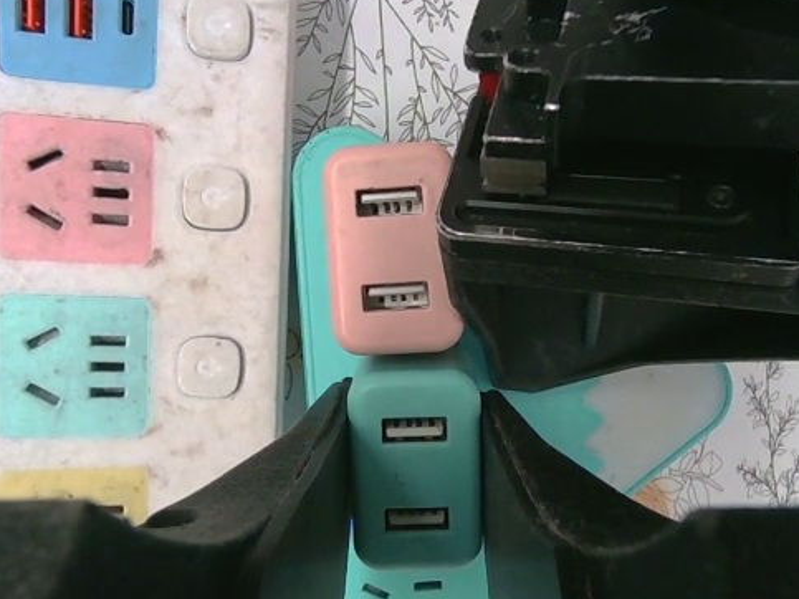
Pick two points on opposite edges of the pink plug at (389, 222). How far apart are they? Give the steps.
Physical size ≈ 3.9 cm
Opposite edges: (384, 145), (399, 353)
Size in the image = √((399 - 384)² + (353 - 145)²) = 209 px
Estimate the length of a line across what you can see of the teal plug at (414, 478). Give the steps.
Physical size ≈ 3.9 cm
Opposite edges: (414, 361), (414, 566)
Size in the image = 566 - 361 = 205 px
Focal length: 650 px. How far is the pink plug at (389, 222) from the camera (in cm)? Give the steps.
Distance from the camera = focal length × physical size / size in the image = 650 × 3.9 / 209 = 12.1 cm
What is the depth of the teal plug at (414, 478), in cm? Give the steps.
Distance from the camera = focal length × physical size / size in the image = 650 × 3.9 / 205 = 12.4 cm
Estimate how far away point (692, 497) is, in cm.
23.8
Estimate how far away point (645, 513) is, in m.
0.076
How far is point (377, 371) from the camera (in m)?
0.125
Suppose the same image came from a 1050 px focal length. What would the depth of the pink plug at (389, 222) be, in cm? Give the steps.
Distance from the camera = focal length × physical size / size in the image = 1050 × 3.9 / 209 = 19.6 cm
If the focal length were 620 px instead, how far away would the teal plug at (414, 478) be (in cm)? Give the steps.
Distance from the camera = focal length × physical size / size in the image = 620 × 3.9 / 205 = 11.8 cm
